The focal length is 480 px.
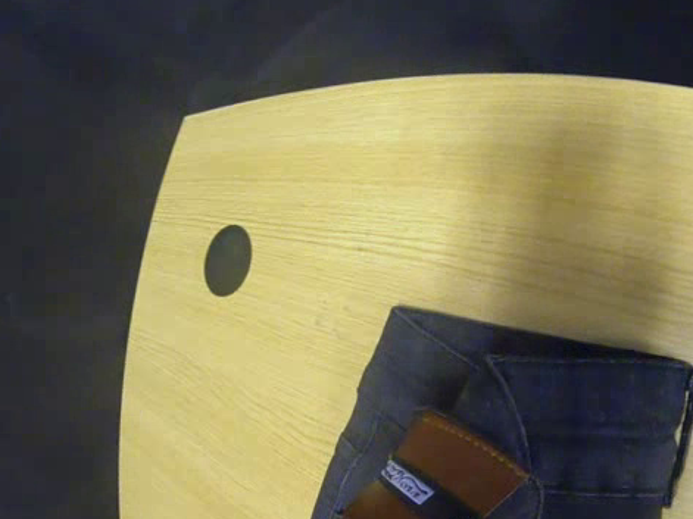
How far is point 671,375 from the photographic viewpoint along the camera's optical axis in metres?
0.133

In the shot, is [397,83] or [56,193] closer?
[397,83]

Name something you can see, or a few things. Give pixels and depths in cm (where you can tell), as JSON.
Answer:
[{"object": "dark jeans", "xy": [523, 468]}, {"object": "light wooden table", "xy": [462, 190], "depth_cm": 21.7}]

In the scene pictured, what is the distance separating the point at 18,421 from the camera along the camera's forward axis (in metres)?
0.320

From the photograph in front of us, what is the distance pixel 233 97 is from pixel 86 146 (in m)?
0.162

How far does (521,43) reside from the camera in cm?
54.3

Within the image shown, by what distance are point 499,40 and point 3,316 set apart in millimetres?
642

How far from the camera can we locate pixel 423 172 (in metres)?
0.235

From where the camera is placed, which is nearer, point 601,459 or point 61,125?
point 601,459

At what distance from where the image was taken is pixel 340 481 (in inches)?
8.55

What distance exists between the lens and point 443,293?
0.210 metres

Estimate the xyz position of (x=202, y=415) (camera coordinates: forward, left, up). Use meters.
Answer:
(0.311, 0.107, -0.123)

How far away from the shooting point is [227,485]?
0.928 ft

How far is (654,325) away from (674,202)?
0.057 meters

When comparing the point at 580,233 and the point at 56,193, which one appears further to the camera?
the point at 56,193

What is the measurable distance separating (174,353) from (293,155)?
19.3 centimetres

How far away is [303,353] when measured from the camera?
0.841 ft

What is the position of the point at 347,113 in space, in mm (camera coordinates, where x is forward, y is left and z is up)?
(283, 0, 105)
